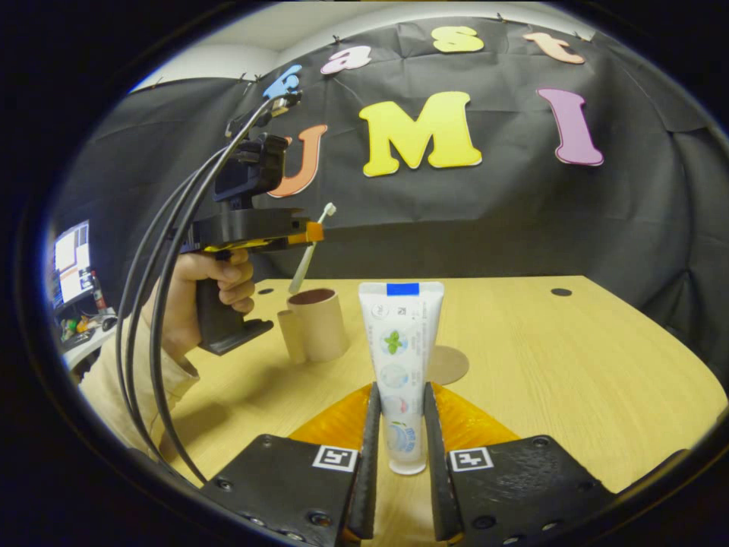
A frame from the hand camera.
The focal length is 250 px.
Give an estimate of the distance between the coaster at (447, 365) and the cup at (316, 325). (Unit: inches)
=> 7.4 inches
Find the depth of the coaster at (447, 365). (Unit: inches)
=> 11.4 inches
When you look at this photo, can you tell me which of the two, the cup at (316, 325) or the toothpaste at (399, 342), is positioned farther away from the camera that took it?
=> the cup
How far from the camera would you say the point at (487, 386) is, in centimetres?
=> 22.9 centimetres
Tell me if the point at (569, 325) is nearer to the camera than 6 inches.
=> no
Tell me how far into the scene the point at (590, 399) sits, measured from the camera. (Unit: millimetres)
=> 139 millimetres
